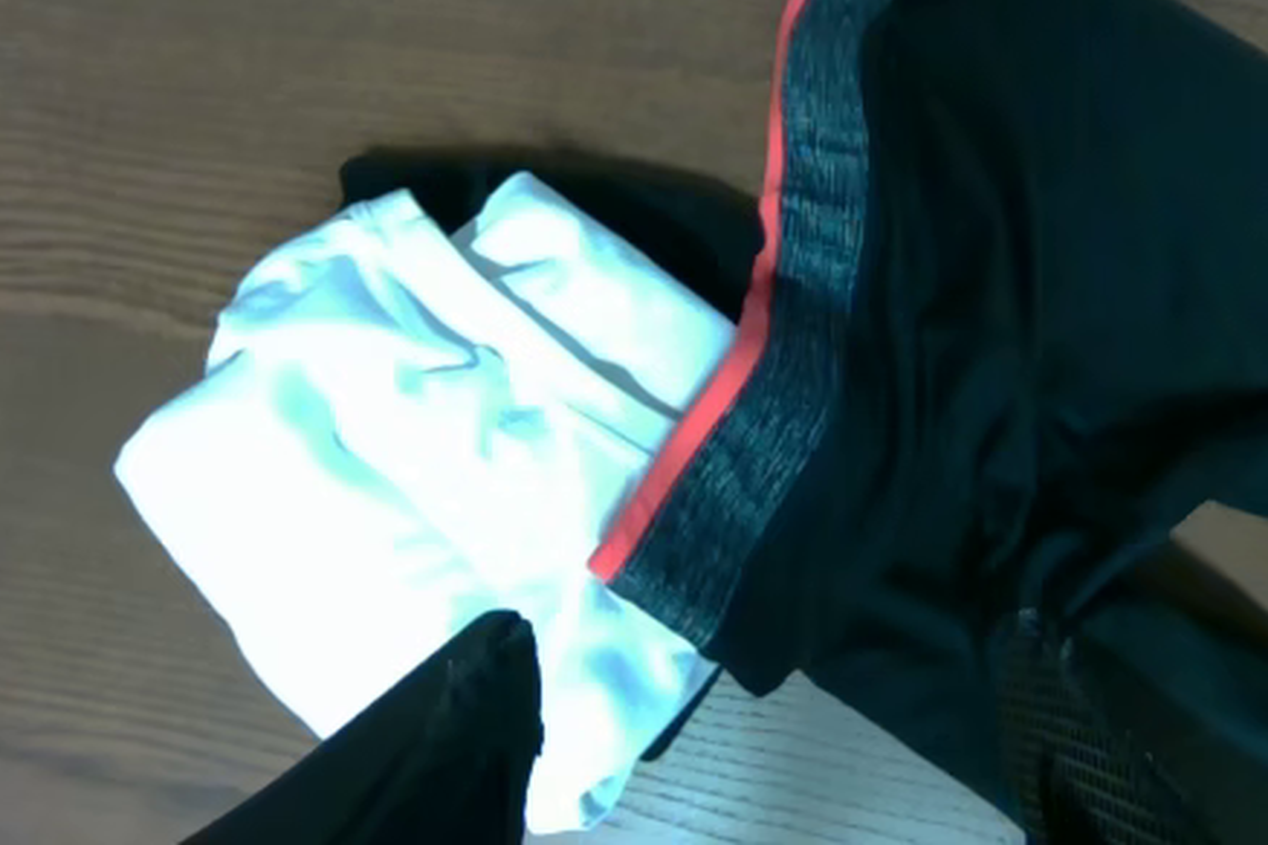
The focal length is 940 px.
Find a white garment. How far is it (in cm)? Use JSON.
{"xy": [380, 481], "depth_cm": 32.8}
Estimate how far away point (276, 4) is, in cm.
43.2
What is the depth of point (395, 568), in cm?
32.3
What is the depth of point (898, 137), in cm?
40.2
